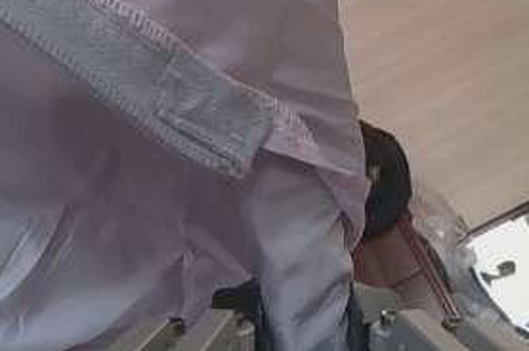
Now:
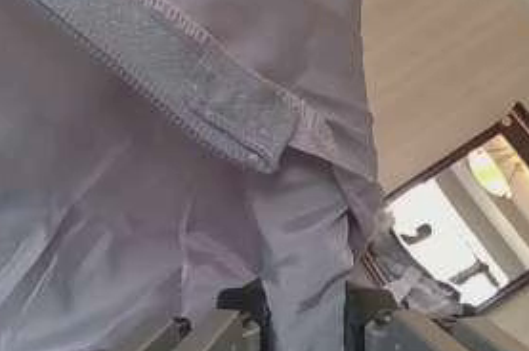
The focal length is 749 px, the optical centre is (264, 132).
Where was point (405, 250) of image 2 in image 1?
[484, 290]
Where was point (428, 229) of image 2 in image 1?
[510, 268]
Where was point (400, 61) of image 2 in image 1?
[498, 93]
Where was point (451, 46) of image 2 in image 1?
out of view
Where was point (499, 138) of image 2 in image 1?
out of view
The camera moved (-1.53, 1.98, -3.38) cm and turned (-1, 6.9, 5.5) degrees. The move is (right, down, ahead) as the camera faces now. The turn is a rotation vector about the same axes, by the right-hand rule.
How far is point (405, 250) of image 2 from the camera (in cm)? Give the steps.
In image 1: (484, 290)
Lens distortion: small
Corrected for the turn = (484, 290) rotated by (1, -6.9, -5.5) degrees = (401, 255)
Disparity in y = 255 − 250 = 5 px, too small to triangulate
Estimated depth ≈ 327.6 cm
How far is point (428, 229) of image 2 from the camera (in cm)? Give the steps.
In image 1: (510, 268)
Lens distortion: small
Corrected for the turn = (510, 268) rotated by (1, -6.9, -5.5) degrees = (424, 231)
Disparity in x = 424 − 428 = -4 px, too small to triangulate
Estimated depth ≈ 358.7 cm
